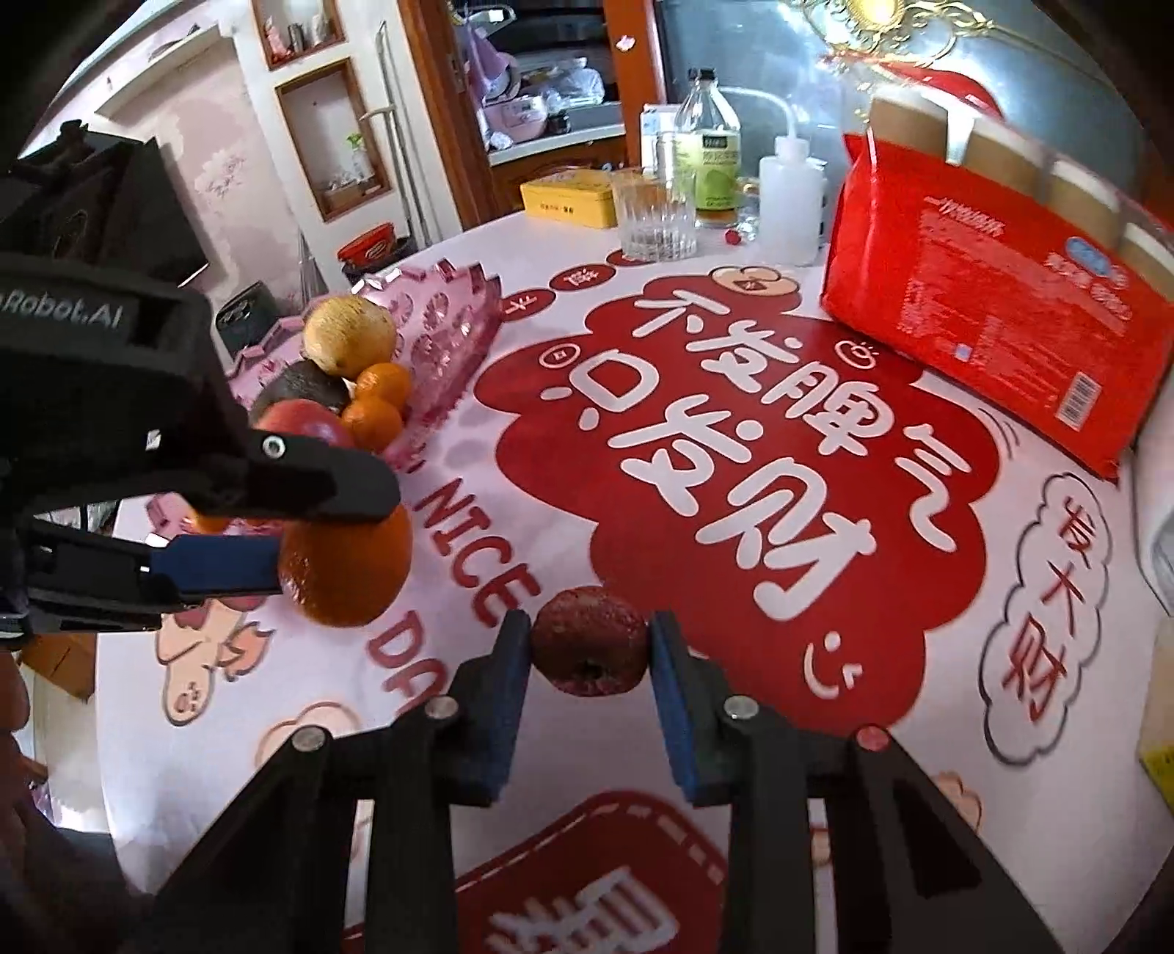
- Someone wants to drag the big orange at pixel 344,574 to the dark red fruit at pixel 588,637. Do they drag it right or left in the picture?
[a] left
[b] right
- [b] right
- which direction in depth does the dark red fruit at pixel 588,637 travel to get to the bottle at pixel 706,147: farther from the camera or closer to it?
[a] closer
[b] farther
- [b] farther
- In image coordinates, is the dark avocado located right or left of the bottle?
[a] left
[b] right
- [a] left
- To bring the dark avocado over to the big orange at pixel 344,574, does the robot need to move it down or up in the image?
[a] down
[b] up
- [a] down
